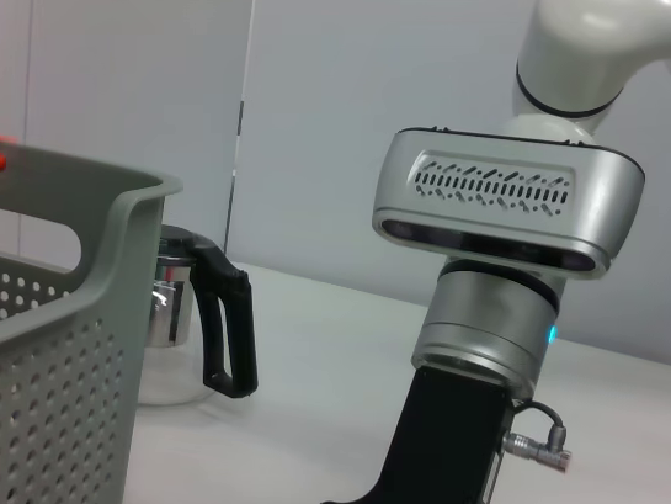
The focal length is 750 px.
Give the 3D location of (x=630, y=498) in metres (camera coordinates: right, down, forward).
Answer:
(0.206, 0.173, 0.536)

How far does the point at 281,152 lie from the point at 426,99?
188mm

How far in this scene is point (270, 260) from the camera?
0.964m

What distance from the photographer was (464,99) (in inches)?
34.03

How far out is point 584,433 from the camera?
0.632 meters

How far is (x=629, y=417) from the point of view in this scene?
2.240 feet

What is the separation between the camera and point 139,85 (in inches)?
28.58

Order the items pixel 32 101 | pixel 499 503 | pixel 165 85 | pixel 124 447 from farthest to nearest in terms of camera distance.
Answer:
pixel 165 85 → pixel 32 101 → pixel 499 503 → pixel 124 447

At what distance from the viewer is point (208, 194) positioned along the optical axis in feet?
2.969

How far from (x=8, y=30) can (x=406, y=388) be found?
42.9cm

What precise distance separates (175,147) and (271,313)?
209mm

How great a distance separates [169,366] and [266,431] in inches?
3.84

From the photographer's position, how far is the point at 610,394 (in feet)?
2.382

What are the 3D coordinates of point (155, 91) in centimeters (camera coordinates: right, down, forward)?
(-18.1, -16.1, 75.3)

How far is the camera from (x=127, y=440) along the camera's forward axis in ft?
1.181

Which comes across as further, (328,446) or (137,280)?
(328,446)

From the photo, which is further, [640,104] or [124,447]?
[640,104]
